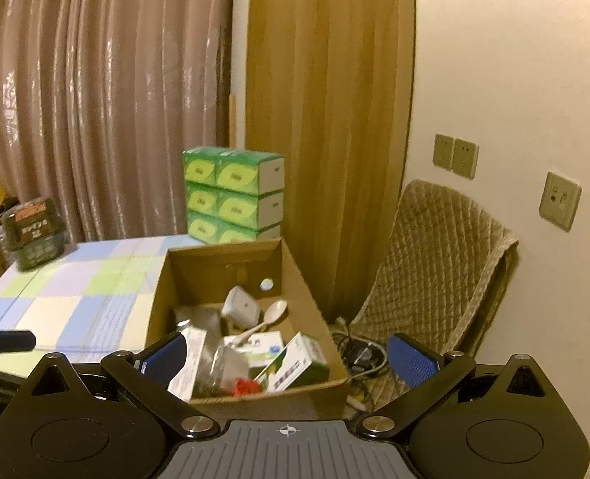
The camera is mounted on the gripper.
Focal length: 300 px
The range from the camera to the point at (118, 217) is 156cm.
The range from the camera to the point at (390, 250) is 92cm.
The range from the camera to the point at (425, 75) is 77cm.
